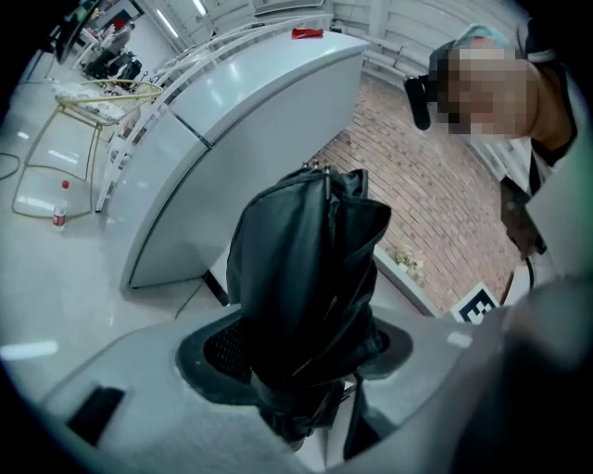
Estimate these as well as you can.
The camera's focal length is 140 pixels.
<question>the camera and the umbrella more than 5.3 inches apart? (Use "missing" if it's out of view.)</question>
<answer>nope</answer>
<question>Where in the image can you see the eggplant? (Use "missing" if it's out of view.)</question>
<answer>missing</answer>
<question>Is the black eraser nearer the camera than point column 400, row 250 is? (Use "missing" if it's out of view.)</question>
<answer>missing</answer>
